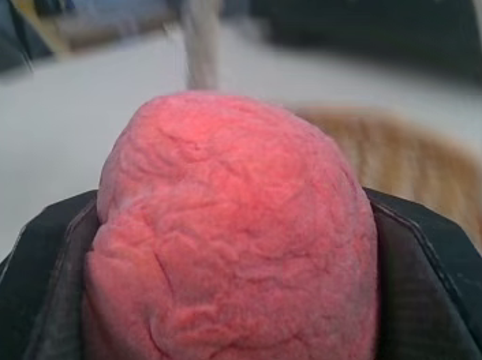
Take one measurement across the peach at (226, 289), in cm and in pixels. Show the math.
True size ≈ 4.1 cm
Edges: (85, 289), (378, 289)
Size in pixels = 378 - 85 = 293 px
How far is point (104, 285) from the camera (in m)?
0.072
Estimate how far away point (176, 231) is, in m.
0.071
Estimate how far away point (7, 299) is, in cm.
6.3
